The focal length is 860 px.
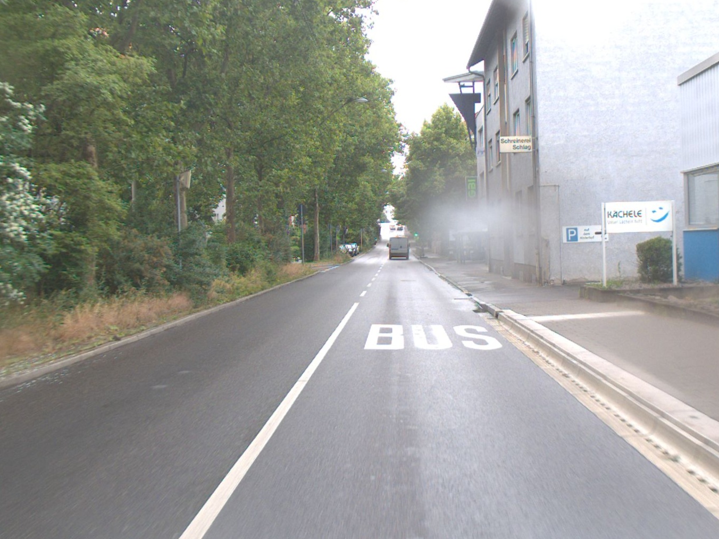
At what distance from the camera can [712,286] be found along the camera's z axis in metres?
19.5

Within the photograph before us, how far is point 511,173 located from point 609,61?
7.76 metres

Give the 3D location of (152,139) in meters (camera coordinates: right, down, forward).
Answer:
(-4.45, -2.69, 18.85)

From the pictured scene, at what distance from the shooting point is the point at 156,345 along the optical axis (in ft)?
46.4

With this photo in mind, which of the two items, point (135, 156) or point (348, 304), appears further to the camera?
point (348, 304)

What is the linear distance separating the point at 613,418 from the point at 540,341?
223 inches

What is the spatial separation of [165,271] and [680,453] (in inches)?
652

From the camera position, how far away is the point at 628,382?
834 centimetres

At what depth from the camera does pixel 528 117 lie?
29.9m

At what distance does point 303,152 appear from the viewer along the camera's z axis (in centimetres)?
4452

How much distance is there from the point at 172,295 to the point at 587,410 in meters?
12.8

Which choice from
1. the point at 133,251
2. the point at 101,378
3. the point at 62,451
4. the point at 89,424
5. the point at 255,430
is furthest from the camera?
the point at 133,251

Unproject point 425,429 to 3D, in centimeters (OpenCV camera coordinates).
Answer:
(56, 129, 725)

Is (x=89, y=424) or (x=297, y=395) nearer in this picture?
(x=89, y=424)

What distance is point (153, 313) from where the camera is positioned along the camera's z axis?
16.9 metres

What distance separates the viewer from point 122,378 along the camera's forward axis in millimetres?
10562

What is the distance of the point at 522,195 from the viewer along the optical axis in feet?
106

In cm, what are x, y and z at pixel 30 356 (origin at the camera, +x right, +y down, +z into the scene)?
(-427, 108, 1157)

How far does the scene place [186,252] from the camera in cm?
2105

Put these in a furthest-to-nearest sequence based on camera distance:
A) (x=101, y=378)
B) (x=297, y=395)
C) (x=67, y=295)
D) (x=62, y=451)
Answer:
(x=67, y=295) → (x=101, y=378) → (x=297, y=395) → (x=62, y=451)

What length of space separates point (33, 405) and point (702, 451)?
639 centimetres

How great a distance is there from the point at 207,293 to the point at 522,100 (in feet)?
48.1

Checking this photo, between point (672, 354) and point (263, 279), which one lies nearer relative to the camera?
point (672, 354)
